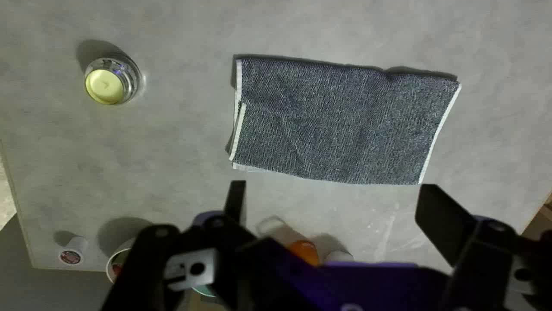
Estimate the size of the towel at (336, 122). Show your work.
Physical size ≈ 41.7 cm
Edge pixels: (234, 111), (438, 134)
Size in pixels = sqrt((438 - 234)^2 + (134 - 111)^2) = 205 px
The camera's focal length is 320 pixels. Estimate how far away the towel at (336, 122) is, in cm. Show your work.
Depth = focal length * physical size / size in pixels = 320 * 41.7 / 205 = 65.1 cm
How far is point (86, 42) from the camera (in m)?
0.505
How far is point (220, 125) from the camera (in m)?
0.606
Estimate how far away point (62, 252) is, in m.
0.687
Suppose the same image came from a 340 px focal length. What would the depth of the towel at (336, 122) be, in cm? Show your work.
Depth = focal length * physical size / size in pixels = 340 * 41.7 / 205 = 69.2 cm
